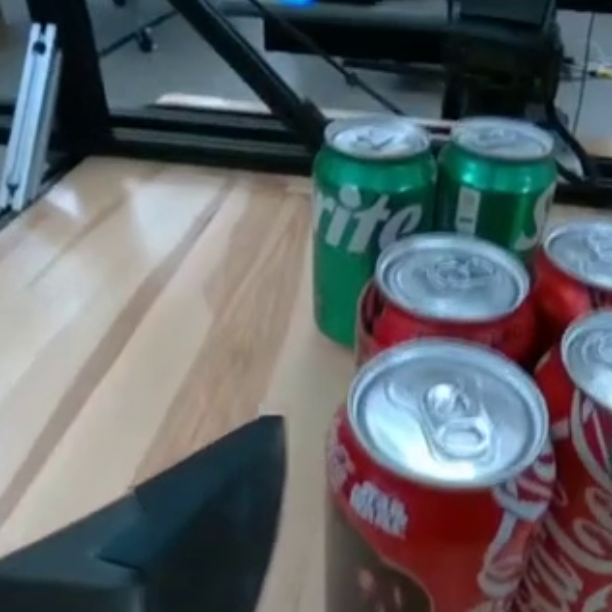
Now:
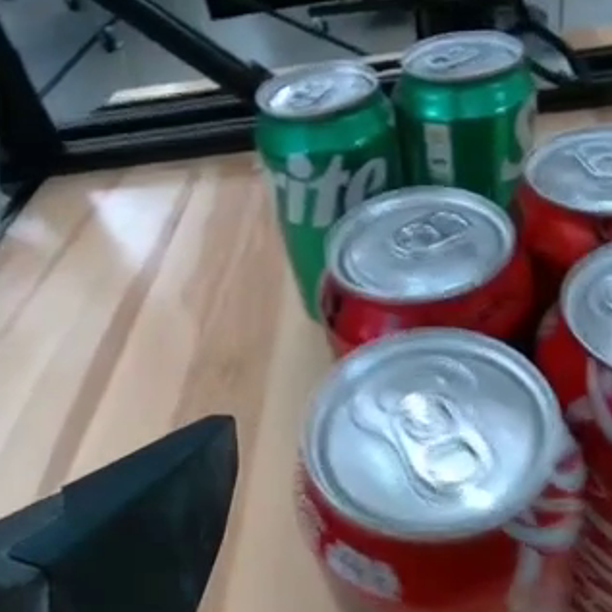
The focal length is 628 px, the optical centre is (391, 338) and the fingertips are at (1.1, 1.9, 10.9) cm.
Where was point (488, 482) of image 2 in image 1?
[487, 457]
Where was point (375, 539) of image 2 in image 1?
[398, 481]
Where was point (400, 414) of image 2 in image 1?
[427, 397]
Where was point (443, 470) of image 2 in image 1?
[454, 442]
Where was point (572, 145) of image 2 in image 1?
[583, 231]
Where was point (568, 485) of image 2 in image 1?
[545, 475]
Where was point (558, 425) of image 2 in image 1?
[545, 430]
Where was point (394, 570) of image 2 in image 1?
[406, 510]
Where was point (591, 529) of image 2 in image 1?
[545, 535]
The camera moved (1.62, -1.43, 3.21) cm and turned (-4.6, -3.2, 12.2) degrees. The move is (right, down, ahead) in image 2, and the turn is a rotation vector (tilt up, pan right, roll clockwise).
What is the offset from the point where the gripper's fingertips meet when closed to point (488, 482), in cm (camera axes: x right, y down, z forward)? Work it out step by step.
Match in image 1: (487, 457)
Lens distortion: small
Corrected for the turn = (487, 457) rotated by (4.6, 3.2, -12.2) degrees = (540, 380)
Shift in y = 380 - 482 = -102 px
Pixels from centre = 380 - 338 = 42 px
Depth = (focal length · move down - pixels from centre · move ahead) / shift = (628 · (-1.43) - 42 · 3.21) / (-102) = (-898.04 - 134.82) / (-102) = -1032.86 / (-102) = 10.1 cm
Right of the camera = (x - centre x) · depth / focal length = (488 - 391) · 10.1 / 628 = 1.6 cm
Down from the camera = (y - centre y) · depth / focal length = (482 - 338) · 10.1 / 628 = 2.3 cm
From the fingertips = (right, down, depth) - fingertips = (1.6, 2.3, 10.1) - (1.1, 1.9, 10.9) = (0.5, 0.4, -0.8) cm
Would the fingertips close on that exact spot? yes
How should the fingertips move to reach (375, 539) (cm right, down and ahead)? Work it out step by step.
Match in image 1: (398, 481)
Lens distortion: small
Corrected for the turn = (398, 481) rotated by (4.6, 3.2, -12.2) degrees = (457, 421)
Shift in y = 421 - 539 = -118 px
Pixels from centre = 421 - 338 = 83 px
Depth = (focal length · move down - pixels from centre · move ahead) / shift = (628 · (-1.43) - 83 · 3.21) / (-118) = (-898.04 - 266.43) / (-118) = -1164.47 / (-118) = 9.9 cm
Right of the camera = (x - centre x) · depth / focal length = (375 - 391) · 9.9 / 628 = -0.3 cm
Down from the camera = (y - centre y) · depth / focal length = (539 - 338) · 9.9 / 628 = 3.2 cm
From the fingertips = (right, down, depth) - fingertips = (-0.3, 3.2, 9.9) - (1.1, 1.9, 10.9) = (-1.4, 1.3, -1.0) cm
Would the fingertips close on that exact spot? yes
